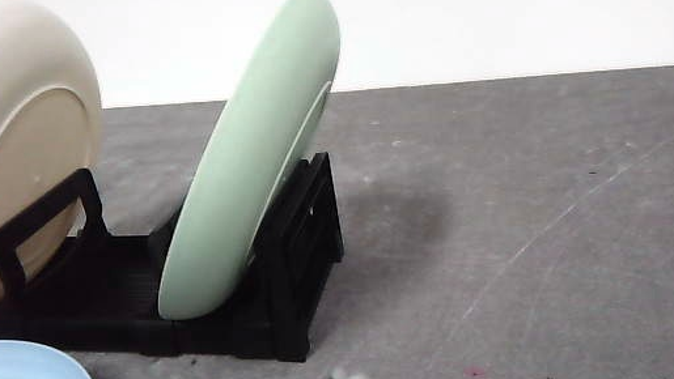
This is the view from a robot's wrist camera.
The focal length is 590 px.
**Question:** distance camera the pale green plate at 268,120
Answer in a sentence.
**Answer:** From the lens, the pale green plate at 268,120 is about 25.2cm away.

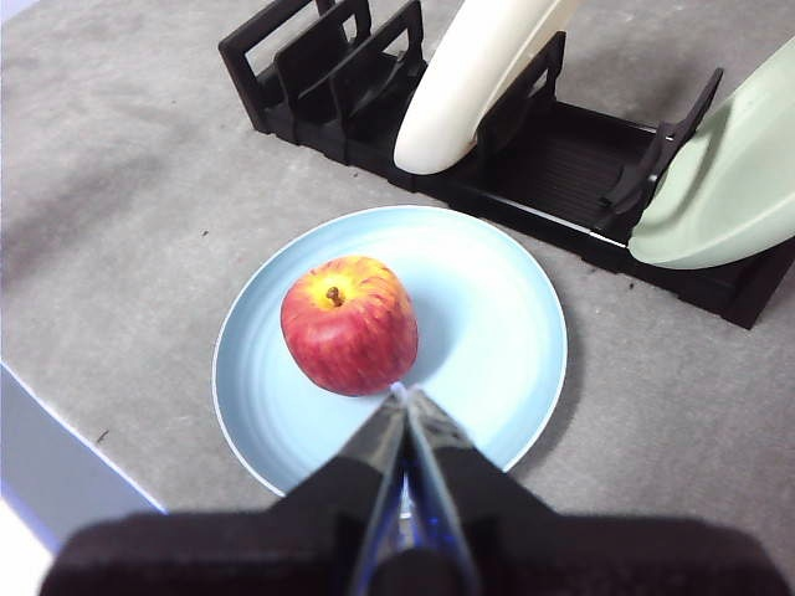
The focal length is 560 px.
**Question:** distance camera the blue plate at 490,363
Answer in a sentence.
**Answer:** From the lens, the blue plate at 490,363 is about 32.3cm away.

